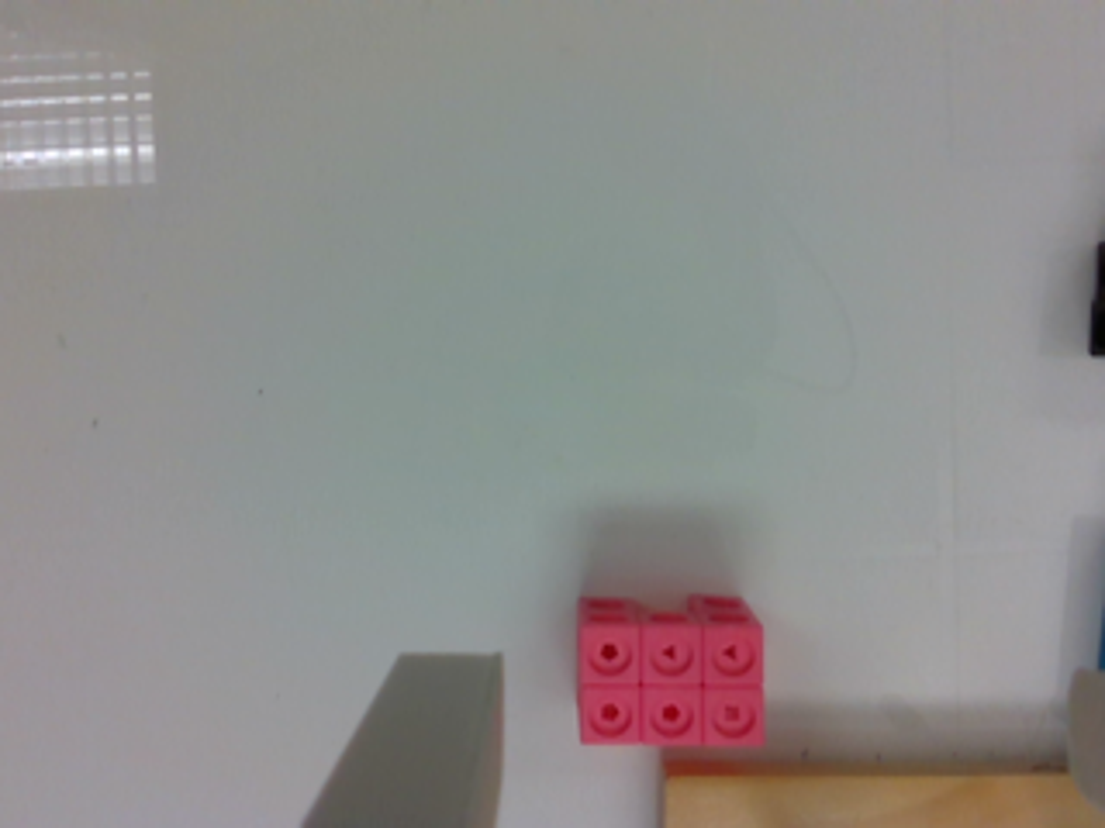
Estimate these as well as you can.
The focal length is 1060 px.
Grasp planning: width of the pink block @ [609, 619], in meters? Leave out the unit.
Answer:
0.020
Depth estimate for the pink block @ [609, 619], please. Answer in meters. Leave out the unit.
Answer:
0.346
